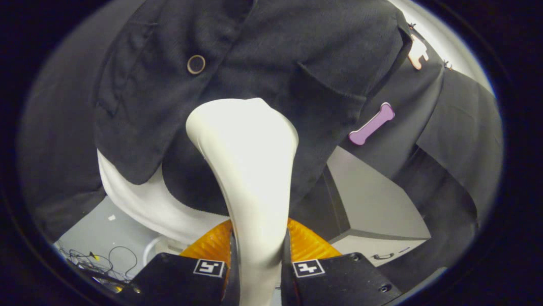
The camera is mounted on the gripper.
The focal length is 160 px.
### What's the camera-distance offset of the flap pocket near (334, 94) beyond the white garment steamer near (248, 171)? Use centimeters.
Along the depth axis, the flap pocket near (334, 94) lies beyond the white garment steamer near (248, 171) by 3.0cm.

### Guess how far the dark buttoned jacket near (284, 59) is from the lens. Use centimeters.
The photo places the dark buttoned jacket near (284, 59) at a depth of 12.3cm.

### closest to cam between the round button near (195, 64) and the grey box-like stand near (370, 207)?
Comparing how far the round button near (195, 64) and the grey box-like stand near (370, 207) are from the camera, the nearer is the round button.

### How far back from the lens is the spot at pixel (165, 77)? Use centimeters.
The z-distance from the camera to the spot at pixel (165, 77) is 11.5cm.

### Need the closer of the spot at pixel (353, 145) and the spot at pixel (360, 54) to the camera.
Between the spot at pixel (353, 145) and the spot at pixel (360, 54), the one closer to the camera is the spot at pixel (360, 54).

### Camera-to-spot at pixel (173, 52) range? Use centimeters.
The distance from the camera to the spot at pixel (173, 52) is 10.0cm.

